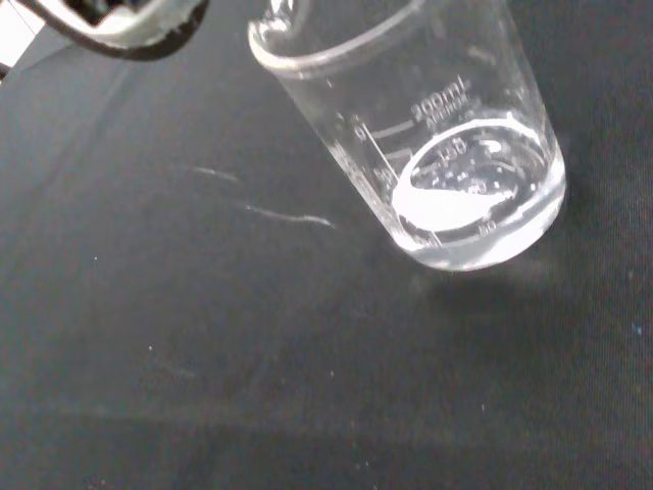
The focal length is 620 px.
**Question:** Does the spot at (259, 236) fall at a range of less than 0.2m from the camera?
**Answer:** no

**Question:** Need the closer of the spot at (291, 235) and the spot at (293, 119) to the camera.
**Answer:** spot at (291, 235)

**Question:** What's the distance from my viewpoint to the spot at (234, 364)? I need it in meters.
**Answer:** 0.247

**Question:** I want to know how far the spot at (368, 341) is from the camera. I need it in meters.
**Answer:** 0.220

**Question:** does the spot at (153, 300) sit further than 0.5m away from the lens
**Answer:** no

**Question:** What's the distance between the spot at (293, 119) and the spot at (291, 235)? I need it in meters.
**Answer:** 0.083

